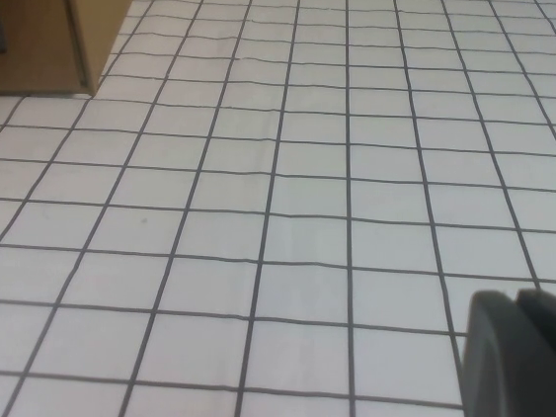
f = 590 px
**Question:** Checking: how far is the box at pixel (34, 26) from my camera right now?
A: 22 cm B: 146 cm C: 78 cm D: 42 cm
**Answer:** D

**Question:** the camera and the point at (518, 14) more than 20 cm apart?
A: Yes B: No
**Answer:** A

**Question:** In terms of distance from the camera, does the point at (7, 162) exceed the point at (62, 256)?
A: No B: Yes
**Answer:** B

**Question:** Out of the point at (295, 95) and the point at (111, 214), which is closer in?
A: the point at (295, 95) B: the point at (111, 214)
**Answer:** B

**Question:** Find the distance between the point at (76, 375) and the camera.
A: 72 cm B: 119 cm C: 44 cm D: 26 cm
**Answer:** D

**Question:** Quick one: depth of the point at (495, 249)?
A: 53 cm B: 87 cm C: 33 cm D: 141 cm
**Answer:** C

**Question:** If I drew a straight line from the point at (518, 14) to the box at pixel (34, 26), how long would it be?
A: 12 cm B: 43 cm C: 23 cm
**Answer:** B

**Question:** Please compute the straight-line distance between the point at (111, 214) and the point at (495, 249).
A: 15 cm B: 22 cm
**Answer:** B

